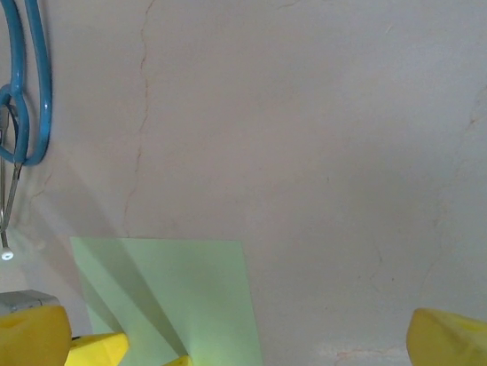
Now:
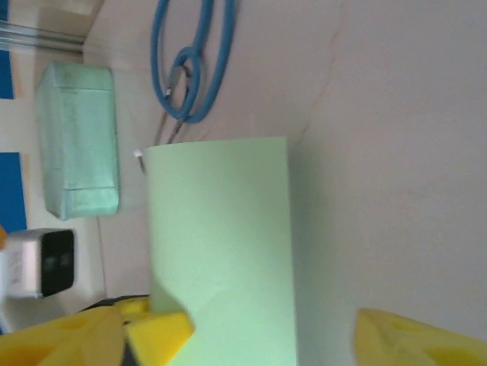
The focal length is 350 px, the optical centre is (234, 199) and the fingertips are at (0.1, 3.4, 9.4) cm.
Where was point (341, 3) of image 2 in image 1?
[140, 29]
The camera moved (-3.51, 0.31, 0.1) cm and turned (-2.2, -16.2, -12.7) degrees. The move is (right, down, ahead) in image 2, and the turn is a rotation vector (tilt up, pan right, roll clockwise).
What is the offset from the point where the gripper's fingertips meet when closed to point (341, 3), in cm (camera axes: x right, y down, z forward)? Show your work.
Same point in image 1: (140, 29)
Lens distortion: small
Without the rotation = (140, 29) rotated by (2.2, 16.2, 12.7) degrees = (280, 10)
Parallax in x = 280 - 341 = -61 px
Pixels from centre = 280 - 234 = 46 px
Depth = (focal length * move right - pixels from centre * move ahead) / parallax = (350 * (-3.51) - 46 * 0.1) / (-61) = (-1228.5 - 4.6) / (-61) = -1233.1 / (-61) = 20.2 cm
Right of the camera = (x - centre x) * depth / focal length = (341 - 234) * 20.2 / 350 = 6.2 cm
Down from the camera = (y - centre y) * depth / focal length = (3 - 199) * 20.2 / 350 = -11.3 cm
From the fingertips = (right, down, depth) - fingertips = (6.2, -11.3, 20.2) - (0.1, 3.4, 9.4) = (6.1, -14.7, 10.8) cm
If I closed now, would that point be between the fingertips? no
